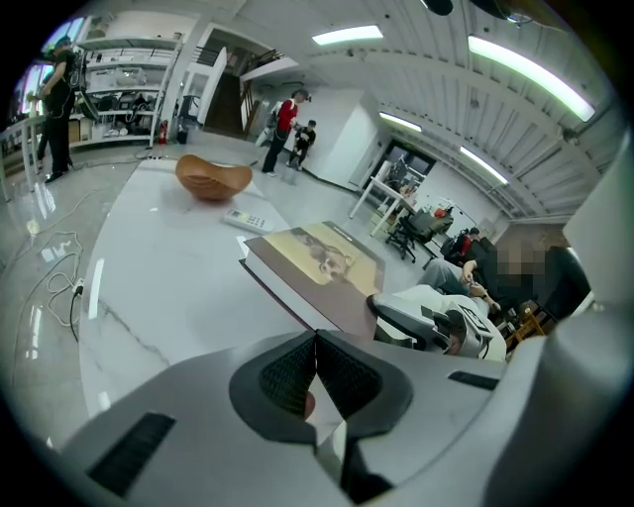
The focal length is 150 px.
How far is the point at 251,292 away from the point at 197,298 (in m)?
0.09

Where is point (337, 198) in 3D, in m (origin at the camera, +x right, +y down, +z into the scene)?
(0.421, -1.179, 2.929)

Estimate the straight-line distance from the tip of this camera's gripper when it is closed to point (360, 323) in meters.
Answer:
0.05

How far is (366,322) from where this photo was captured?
0.14 metres

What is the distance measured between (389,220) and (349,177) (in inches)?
90.38

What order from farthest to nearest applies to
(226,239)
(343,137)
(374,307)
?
(343,137), (226,239), (374,307)

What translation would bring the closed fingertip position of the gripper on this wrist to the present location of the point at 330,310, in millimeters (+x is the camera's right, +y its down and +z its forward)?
(5, -2, 27)

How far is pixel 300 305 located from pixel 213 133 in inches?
168.01

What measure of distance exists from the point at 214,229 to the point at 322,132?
4727 mm

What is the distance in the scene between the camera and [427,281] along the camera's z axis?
0.98m

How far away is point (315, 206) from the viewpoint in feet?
6.75

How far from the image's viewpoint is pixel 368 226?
2.53 meters

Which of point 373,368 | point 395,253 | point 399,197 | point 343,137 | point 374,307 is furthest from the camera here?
point 343,137

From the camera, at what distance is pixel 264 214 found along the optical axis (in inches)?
17.48

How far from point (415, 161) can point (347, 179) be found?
2403 millimetres

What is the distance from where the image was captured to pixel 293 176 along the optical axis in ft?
7.96

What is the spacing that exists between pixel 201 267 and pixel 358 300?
25.3cm

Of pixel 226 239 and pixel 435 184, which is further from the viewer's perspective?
pixel 435 184

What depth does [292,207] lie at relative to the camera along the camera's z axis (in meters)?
1.70

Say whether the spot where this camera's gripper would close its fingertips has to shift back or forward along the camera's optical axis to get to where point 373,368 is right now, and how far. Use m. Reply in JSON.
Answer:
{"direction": "back", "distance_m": 0.051}

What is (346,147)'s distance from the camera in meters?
3.55

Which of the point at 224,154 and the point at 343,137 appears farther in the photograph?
the point at 343,137

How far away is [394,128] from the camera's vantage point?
138.49 inches

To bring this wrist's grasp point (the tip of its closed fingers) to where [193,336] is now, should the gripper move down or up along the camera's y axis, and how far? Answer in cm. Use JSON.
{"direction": "down", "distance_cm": 5.1}

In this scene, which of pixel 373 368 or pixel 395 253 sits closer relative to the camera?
pixel 373 368

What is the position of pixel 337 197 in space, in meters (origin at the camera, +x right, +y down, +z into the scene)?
(0.431, -1.229, 2.996)

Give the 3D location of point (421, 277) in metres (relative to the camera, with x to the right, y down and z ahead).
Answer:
(0.830, 0.169, 1.047)
